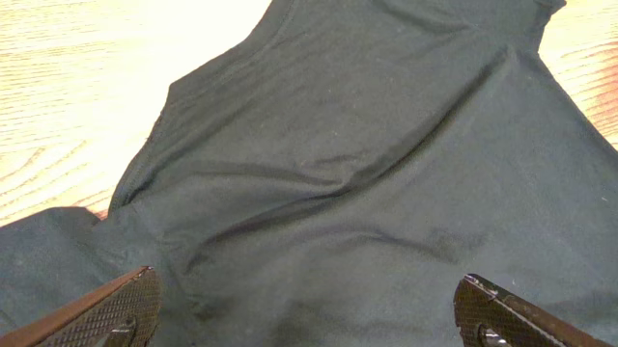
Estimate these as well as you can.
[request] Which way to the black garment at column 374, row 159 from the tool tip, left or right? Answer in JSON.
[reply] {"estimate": "right"}
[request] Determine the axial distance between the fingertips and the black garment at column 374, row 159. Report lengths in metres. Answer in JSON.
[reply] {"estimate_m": 0.22}
